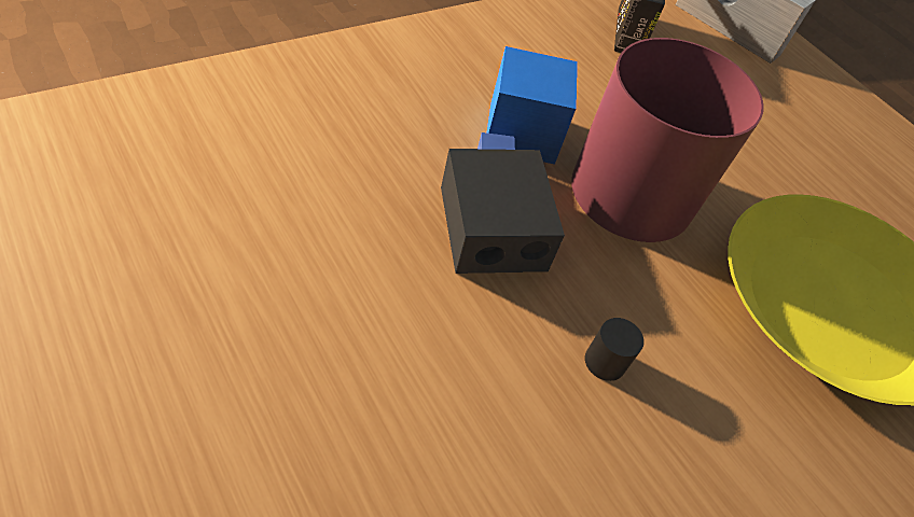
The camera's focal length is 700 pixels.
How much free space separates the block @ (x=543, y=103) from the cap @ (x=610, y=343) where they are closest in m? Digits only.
0.154
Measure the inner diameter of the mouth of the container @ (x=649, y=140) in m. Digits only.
0.092
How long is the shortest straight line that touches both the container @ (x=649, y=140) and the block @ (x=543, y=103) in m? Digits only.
0.014
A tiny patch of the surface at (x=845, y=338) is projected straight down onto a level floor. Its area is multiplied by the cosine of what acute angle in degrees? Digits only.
0
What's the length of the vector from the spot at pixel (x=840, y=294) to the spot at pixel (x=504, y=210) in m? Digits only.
0.245
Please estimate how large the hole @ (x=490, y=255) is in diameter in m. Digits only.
0.019
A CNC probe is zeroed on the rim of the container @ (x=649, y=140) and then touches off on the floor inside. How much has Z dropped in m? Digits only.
0.099
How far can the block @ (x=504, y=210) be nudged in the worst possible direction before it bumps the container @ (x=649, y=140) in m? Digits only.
0.034
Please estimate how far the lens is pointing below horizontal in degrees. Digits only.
52
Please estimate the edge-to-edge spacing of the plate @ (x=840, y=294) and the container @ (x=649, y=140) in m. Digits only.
0.025
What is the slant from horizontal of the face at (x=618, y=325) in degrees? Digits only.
0
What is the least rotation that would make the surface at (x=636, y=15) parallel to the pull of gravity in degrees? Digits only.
0
